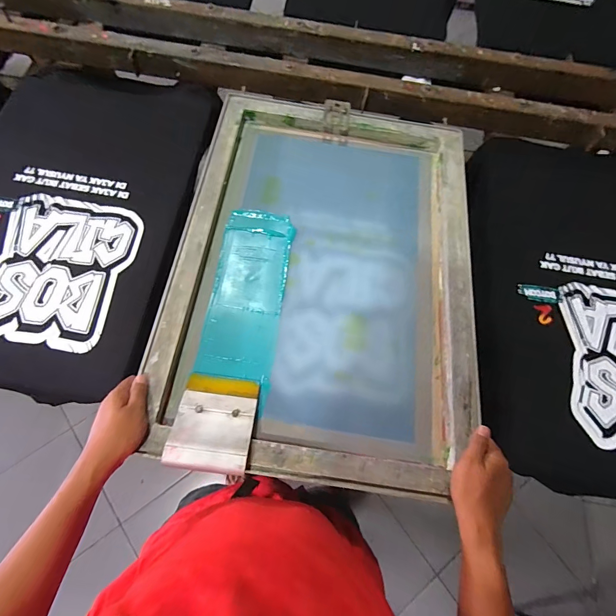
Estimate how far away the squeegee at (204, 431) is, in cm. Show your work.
Opposite edges: (220, 377), (202, 471)
Physical size ≈ 12.7 cm
Apparent size = √((220 − 202)² + (471 − 377)²) = 96 px
Focal length ≈ 350 px
Distance from the camera = focal length × physical size ÷ apparent size = 350 × 12.7 ÷ 96 = 46.3 cm
